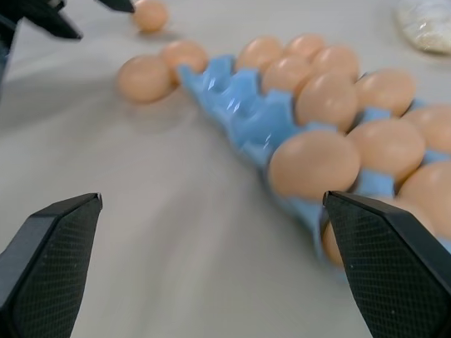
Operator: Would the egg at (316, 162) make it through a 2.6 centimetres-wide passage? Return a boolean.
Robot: False
